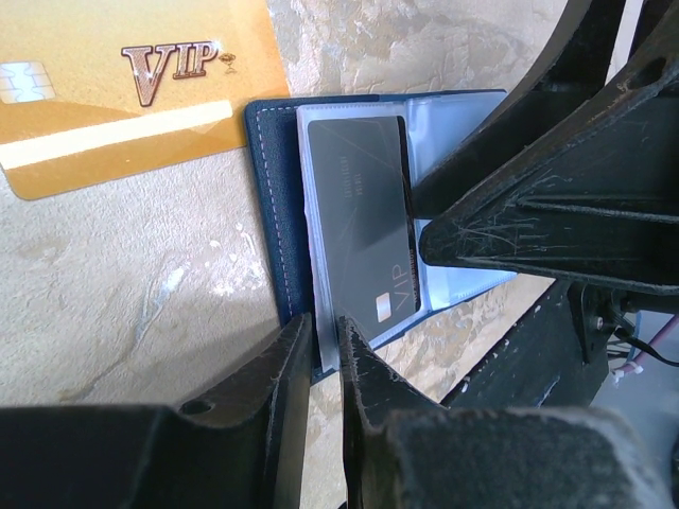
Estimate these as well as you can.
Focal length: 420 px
Operator: How far do you reckon the yellow-gold VIP card at (119, 89) is from the navy bifold card holder at (272, 126), in cm? Reply in plain English.
Robot: That's roughly 4.5 centimetres.
Operator: Along its longest axis, how long is the dark grey plastic card at (359, 154), in cm? Reply in plain English.
Robot: I'd guess 8.5 centimetres.
